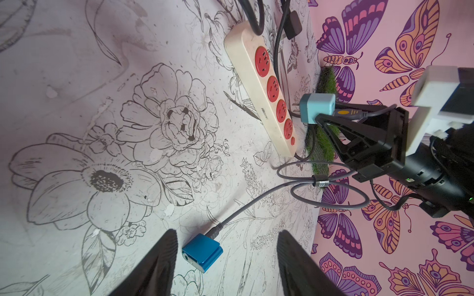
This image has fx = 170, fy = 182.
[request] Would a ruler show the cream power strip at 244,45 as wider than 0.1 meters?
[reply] No
